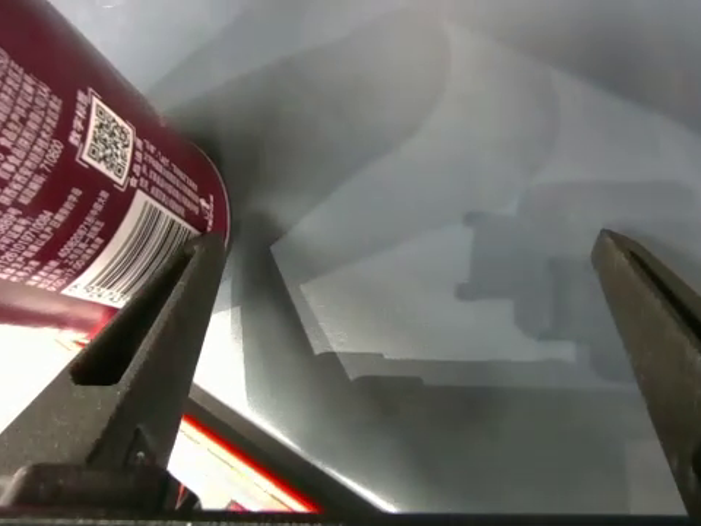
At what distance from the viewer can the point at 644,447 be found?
0.394 feet

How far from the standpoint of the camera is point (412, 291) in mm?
137

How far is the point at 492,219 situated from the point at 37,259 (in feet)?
0.365

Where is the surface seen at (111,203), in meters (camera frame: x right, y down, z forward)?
(-0.049, -0.012, 0.102)

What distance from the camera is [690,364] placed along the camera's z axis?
83 mm

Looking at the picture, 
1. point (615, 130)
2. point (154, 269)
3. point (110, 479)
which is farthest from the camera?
point (615, 130)

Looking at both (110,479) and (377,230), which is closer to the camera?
(110,479)

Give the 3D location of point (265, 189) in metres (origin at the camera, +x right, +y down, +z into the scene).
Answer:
(-0.026, -0.023, 0.150)

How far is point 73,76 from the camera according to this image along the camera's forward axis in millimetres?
91

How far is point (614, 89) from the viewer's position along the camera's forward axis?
0.473 ft

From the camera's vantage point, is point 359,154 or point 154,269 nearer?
point 154,269

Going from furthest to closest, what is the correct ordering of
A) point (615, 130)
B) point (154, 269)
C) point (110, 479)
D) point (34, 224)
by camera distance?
point (615, 130), point (154, 269), point (34, 224), point (110, 479)

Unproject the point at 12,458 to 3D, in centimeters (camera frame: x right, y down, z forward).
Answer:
(-4.6, 2.7, 6.8)

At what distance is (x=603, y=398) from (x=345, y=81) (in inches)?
4.74

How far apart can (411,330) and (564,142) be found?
0.073 m

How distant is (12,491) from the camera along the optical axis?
0.208 ft

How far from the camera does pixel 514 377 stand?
12.8cm

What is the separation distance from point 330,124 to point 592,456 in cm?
11.9

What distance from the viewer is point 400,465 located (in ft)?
0.413

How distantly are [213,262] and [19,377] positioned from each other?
0.087 m

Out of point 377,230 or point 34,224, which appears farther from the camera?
point 377,230

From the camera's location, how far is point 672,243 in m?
0.131

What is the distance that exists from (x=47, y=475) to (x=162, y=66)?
14.1cm
